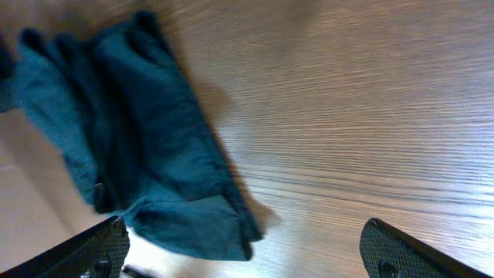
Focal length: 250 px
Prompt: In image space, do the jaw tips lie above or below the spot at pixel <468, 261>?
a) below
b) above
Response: b)

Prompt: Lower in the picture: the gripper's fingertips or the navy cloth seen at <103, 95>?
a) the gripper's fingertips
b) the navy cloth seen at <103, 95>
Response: a)

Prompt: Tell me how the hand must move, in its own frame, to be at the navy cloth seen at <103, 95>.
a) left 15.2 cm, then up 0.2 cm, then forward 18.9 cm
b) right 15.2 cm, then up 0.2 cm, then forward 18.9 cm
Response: a)

